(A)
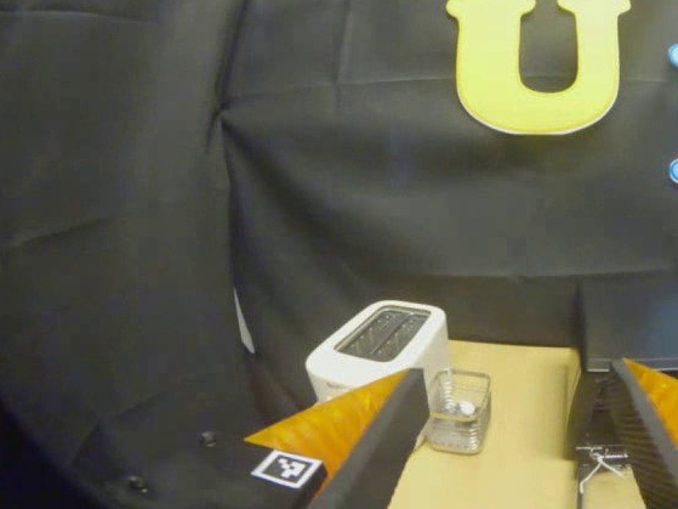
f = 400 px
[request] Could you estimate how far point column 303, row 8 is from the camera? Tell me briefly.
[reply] Estimated at 69.0 centimeters.
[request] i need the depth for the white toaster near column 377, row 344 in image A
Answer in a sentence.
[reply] Its depth is about 49.7 centimeters.
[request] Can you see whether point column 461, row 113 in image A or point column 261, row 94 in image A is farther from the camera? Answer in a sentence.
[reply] That's point column 261, row 94 in image A.
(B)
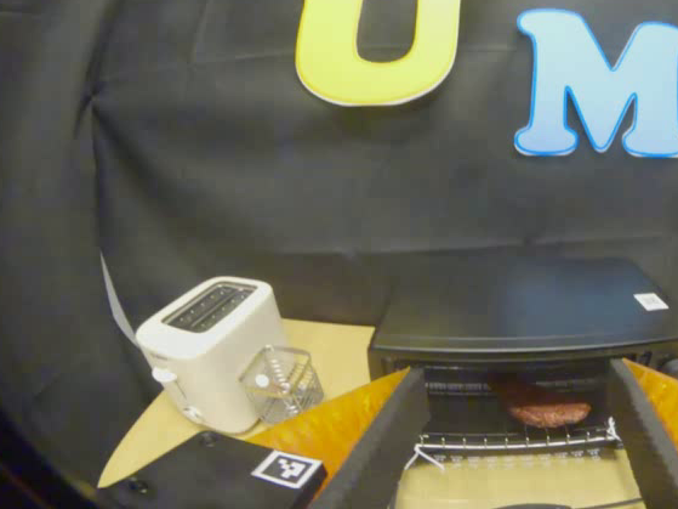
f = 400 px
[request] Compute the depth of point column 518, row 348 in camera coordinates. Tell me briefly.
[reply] Approximately 32.1 centimeters.
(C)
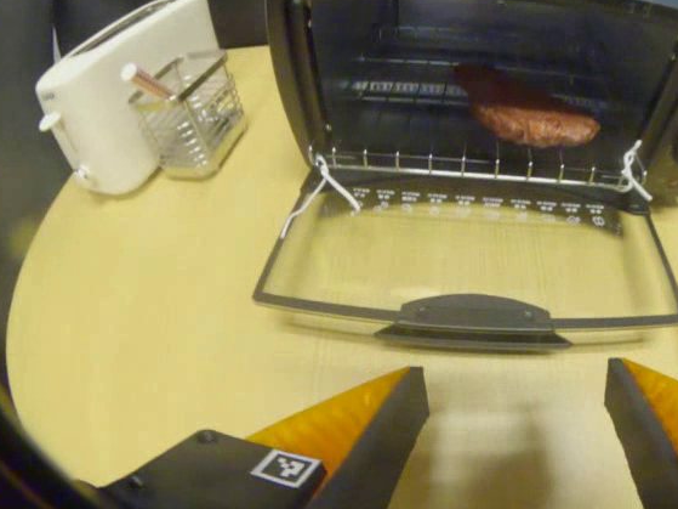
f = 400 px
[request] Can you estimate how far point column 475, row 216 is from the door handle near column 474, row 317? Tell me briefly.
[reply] roughly 11.5 centimeters
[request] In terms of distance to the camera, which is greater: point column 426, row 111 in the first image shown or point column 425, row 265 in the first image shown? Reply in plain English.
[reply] Looks like point column 425, row 265 in the first image shown.
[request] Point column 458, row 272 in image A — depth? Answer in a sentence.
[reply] The camera is 71.9 centimeters from point column 458, row 272 in image A.
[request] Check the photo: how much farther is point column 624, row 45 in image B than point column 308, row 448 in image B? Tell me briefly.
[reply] Approximately 35.3 centimeters.
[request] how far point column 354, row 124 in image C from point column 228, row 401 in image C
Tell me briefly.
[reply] roughly 27.0 centimeters
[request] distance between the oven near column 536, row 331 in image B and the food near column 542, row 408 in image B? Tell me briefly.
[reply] ~11.1 centimeters
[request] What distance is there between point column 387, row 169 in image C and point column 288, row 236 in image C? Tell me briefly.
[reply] About 9.6 centimeters, straight-line.
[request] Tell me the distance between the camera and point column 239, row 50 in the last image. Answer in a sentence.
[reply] It's 57.4 centimeters away.
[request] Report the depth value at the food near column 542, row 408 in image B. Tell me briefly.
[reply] Depth: 35.6 centimeters.
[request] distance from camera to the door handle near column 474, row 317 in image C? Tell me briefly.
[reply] Estimated at 20.1 centimeters.
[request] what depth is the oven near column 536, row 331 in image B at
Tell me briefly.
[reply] About 34.1 centimeters from the camera.
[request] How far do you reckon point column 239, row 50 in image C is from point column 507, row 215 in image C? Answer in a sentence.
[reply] It comes to 55.9 centimeters.
